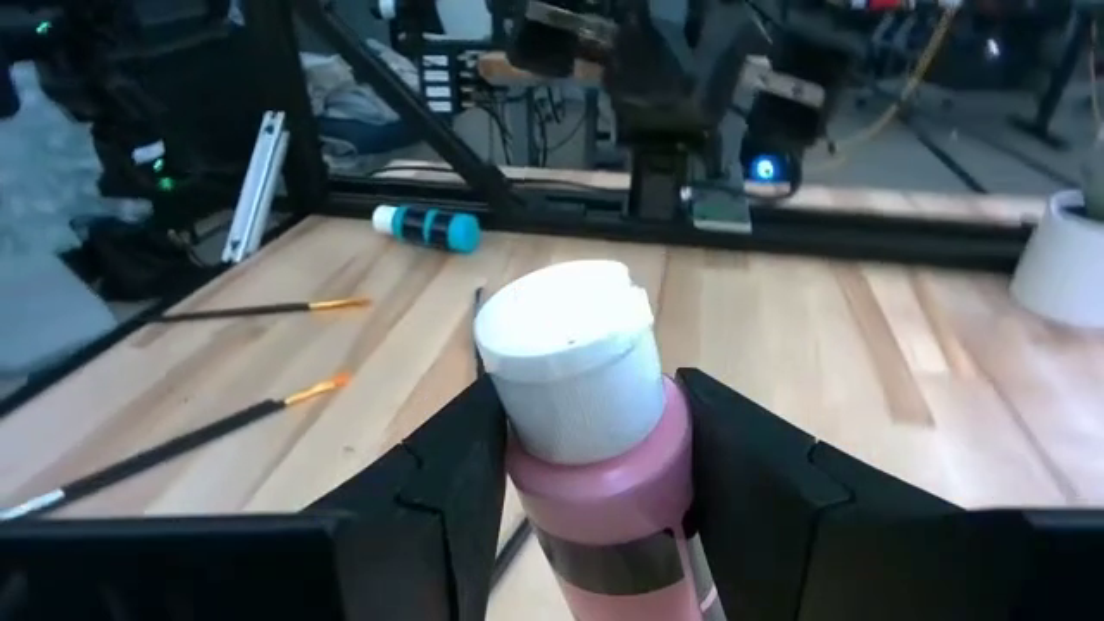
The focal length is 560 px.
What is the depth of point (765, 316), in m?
0.41
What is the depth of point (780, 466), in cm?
6.7
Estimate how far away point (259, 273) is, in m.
0.49
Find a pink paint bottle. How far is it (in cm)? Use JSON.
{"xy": [564, 337], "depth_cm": 7.7}
